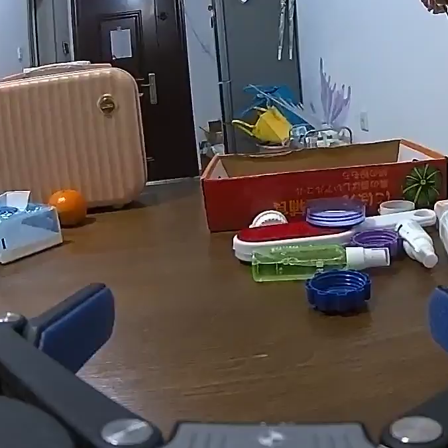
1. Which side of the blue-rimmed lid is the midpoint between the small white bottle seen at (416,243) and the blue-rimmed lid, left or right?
Right
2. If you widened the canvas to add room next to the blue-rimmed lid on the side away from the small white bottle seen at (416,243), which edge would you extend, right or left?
Left
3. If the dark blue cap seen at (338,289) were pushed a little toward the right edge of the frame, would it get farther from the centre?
Yes
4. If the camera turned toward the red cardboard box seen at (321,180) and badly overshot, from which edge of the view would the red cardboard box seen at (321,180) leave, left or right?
Left
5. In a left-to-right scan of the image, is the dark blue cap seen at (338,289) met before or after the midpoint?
After
